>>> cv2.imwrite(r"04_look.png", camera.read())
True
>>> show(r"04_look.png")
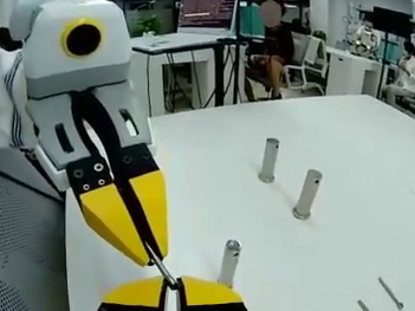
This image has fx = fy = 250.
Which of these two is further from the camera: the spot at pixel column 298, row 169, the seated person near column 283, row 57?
The seated person near column 283, row 57

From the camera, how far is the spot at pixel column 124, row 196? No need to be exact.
135 millimeters

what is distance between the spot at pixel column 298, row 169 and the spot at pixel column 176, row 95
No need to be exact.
2175 millimeters

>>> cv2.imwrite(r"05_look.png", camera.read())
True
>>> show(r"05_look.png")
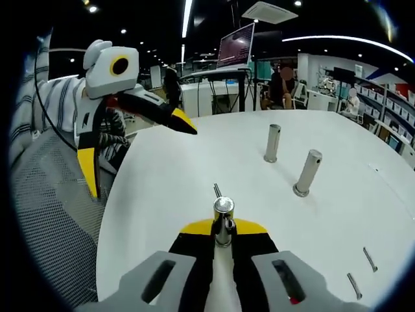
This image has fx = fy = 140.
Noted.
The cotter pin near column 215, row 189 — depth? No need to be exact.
177 millimeters

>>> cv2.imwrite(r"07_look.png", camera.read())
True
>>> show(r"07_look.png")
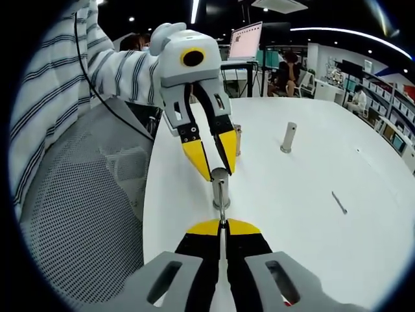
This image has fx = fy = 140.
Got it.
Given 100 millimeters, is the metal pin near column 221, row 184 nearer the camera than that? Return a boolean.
False

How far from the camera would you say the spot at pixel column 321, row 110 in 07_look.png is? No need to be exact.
509 millimeters

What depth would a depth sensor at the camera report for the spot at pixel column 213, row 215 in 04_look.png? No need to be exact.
309 millimeters

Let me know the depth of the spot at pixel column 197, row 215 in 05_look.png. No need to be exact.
153 millimeters

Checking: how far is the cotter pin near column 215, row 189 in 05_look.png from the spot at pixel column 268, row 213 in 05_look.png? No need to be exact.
75 millimeters

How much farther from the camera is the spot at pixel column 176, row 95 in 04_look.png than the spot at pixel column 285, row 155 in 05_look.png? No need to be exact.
2198 millimeters

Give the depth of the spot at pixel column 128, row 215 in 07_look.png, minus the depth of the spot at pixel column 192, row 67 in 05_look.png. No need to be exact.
-4301 millimeters

